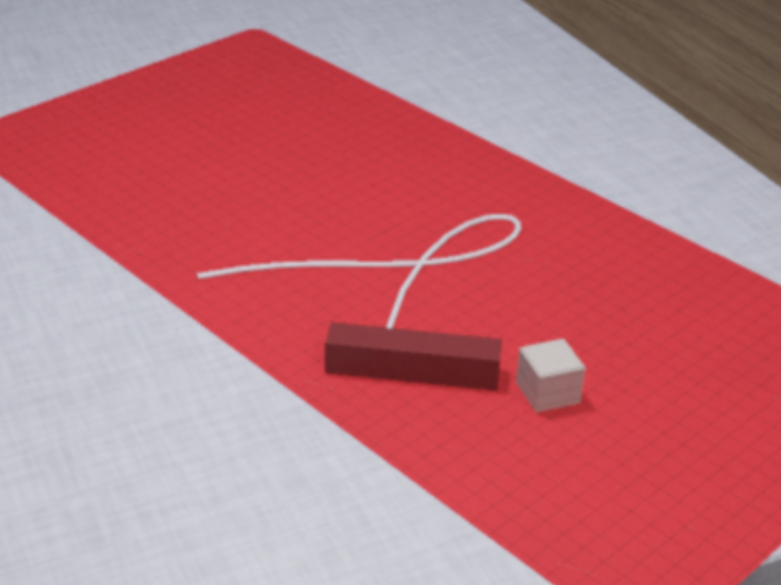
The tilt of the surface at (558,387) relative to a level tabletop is 90 deg.
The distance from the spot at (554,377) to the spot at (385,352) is 99 millimetres.
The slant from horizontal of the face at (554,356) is 0 deg.
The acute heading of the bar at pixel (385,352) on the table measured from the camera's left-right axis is 7 deg.
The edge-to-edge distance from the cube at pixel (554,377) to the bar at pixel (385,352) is 10 millimetres.
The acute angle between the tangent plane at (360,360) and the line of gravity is 0 deg.
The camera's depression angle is 36 deg.
